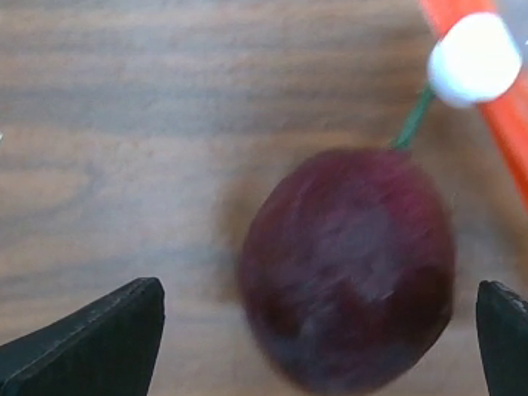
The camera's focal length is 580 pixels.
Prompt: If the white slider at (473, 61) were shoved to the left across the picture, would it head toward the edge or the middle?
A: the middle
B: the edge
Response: A

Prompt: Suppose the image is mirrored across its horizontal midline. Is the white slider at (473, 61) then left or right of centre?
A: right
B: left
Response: A

